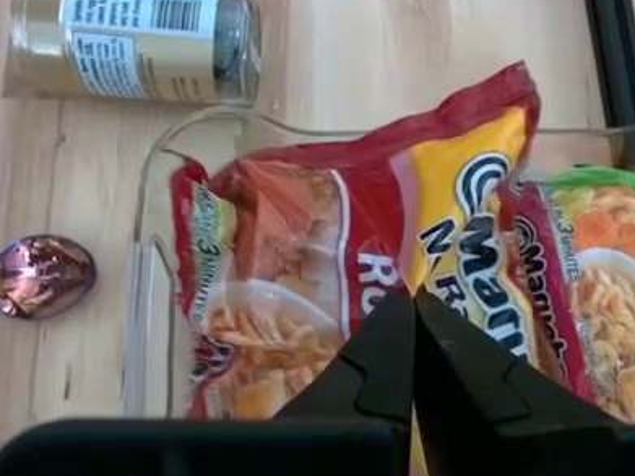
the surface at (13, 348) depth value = 281 millimetres
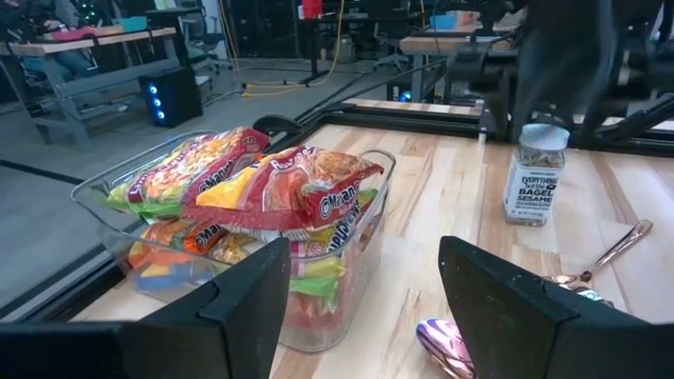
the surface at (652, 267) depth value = 322 millimetres
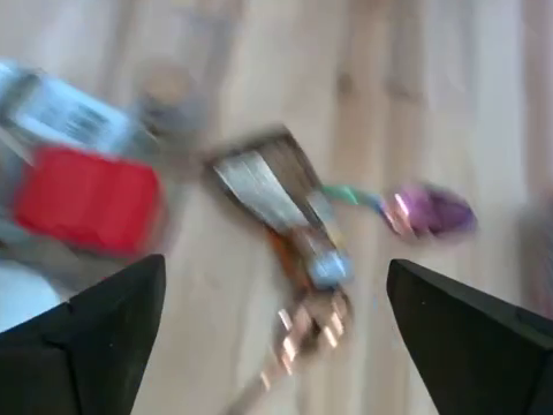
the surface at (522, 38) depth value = 383 millimetres
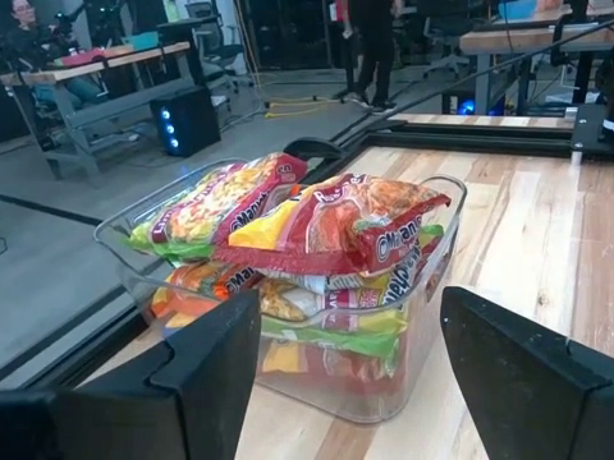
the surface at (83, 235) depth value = 2626 millimetres
